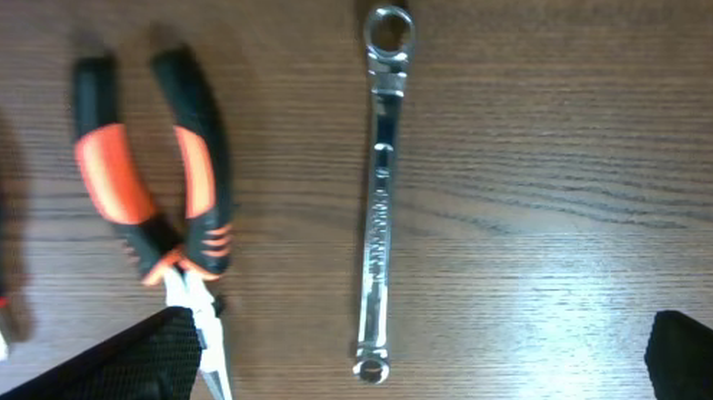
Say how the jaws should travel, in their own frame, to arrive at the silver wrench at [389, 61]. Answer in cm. In the end effector's own frame, reaching the silver wrench at [389, 61] takes a move of 1.2 cm to the left, 3.5 cm up and 9.5 cm forward.
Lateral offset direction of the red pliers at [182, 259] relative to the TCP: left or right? To line up with the red pliers at [182, 259], the gripper must shift left.
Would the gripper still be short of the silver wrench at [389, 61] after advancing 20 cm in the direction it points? no
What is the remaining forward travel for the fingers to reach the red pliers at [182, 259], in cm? Along the gripper's pointing direction, the red pliers at [182, 259] lies ahead of the fingertips by 8.2 cm.
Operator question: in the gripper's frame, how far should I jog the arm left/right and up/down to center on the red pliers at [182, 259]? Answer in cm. In gripper coordinates, pointing the fingers straight at the red pliers at [182, 259] calls for a shift of 9.8 cm to the left and 4.3 cm down.
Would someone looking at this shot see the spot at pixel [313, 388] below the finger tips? Yes.
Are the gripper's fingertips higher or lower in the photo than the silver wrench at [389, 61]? The gripper's fingertips are lower in the photo.
